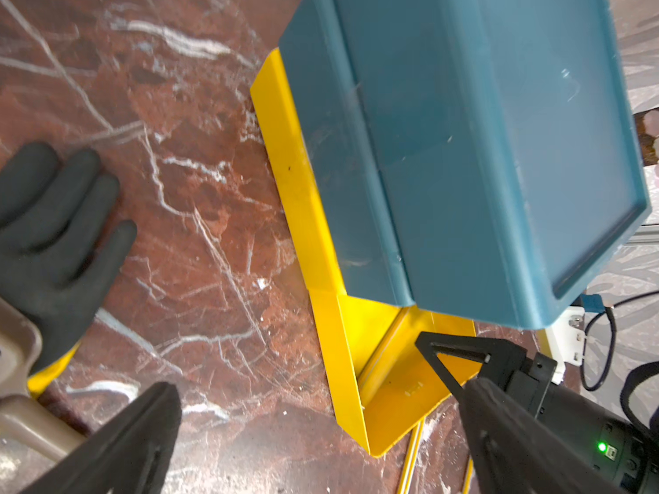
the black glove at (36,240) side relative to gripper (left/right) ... left
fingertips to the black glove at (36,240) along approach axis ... 111 millimeters
